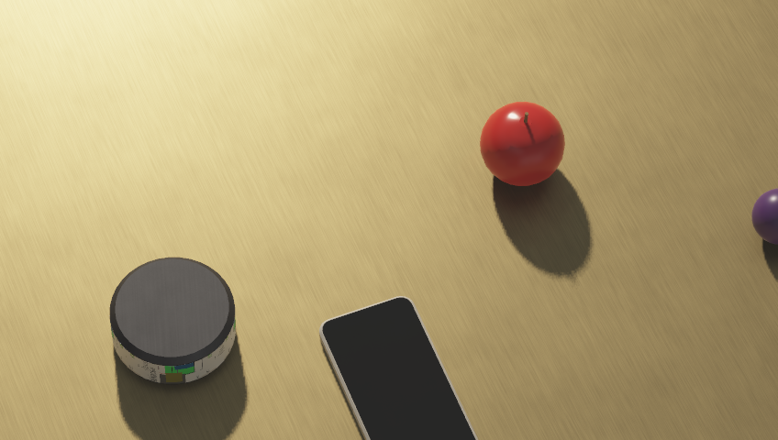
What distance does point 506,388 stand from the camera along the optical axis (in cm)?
170.0

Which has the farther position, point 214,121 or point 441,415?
point 214,121

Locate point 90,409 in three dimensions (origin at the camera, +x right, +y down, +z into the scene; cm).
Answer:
(-20.2, 12.8, 168.0)

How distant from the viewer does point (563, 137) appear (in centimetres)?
176.7

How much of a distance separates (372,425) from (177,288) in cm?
16.3

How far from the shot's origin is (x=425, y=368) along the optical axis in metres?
1.697

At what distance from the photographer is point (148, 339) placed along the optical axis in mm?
1670

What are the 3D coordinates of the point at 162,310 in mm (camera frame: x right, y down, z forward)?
(-153, 61, 1683)

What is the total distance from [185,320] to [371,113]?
9.31 inches

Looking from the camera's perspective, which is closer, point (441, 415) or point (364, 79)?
point (441, 415)

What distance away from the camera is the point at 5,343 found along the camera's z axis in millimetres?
1705

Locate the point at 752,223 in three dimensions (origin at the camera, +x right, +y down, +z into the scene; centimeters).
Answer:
(25.7, 0.2, 176.0)

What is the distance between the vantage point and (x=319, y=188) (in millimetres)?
1782

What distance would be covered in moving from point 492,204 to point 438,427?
7.44 inches

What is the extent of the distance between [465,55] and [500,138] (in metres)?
0.120

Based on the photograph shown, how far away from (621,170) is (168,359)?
1.204 ft

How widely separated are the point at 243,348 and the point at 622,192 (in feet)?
0.984

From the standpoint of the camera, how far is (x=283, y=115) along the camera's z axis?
1.814 m

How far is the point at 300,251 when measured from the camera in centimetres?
175.3

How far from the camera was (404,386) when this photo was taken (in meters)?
1.689
